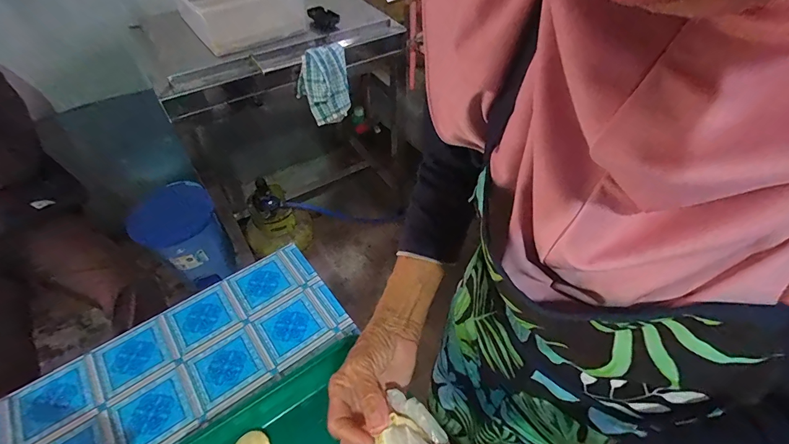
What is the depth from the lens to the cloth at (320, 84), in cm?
106.8
